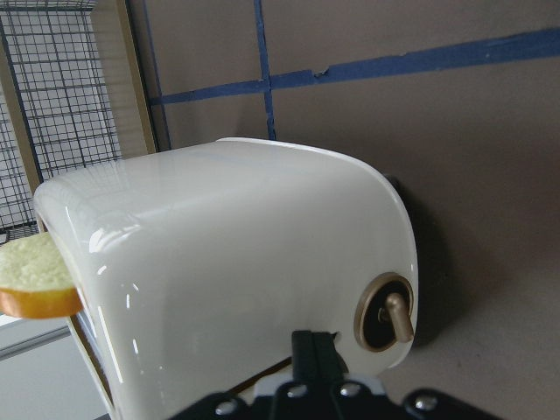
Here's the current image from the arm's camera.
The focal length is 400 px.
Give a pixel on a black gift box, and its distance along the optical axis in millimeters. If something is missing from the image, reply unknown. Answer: unknown
From where this photo was taken, how far away is the surface at x=547, y=31? Answer: About 147 millimetres
